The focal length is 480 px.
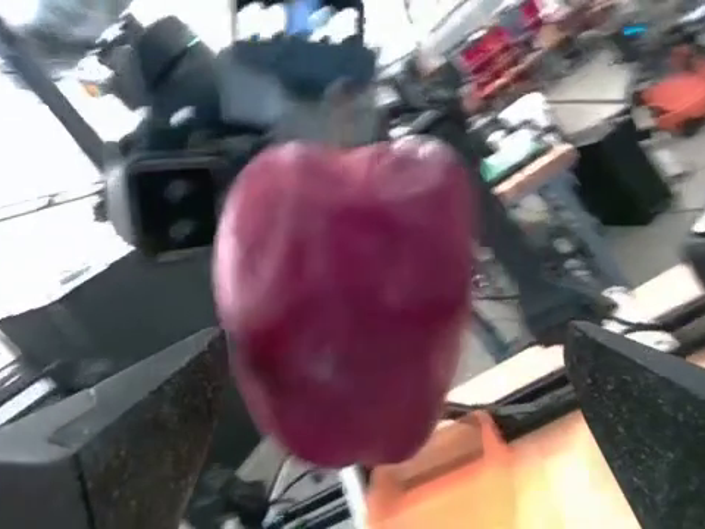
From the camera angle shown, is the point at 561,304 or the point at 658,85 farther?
the point at 658,85

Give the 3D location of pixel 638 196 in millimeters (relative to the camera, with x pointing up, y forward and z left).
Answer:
(370, 2562, -1545)

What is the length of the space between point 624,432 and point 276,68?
0.165 meters

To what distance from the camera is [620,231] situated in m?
2.737

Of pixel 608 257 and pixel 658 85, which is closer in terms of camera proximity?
pixel 608 257

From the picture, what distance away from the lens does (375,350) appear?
91mm

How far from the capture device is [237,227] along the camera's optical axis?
95 millimetres

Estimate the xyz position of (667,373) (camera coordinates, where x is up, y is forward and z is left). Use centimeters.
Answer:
(-1.8, 7.6, -5.1)

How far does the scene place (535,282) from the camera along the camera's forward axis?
58.4 cm

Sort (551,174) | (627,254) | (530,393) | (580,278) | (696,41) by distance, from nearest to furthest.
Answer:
(580,278) < (530,393) < (551,174) < (627,254) < (696,41)

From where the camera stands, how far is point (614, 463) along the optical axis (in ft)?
0.292

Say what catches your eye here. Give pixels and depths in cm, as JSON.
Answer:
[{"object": "apple", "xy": [347, 307], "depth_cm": 8.9}]

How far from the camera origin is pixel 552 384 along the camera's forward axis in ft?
2.211

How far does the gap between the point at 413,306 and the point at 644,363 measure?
40 mm

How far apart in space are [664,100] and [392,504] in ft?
12.042

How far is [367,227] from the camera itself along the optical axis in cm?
8.7

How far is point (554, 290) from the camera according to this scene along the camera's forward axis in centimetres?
58.2

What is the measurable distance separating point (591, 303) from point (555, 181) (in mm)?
1460
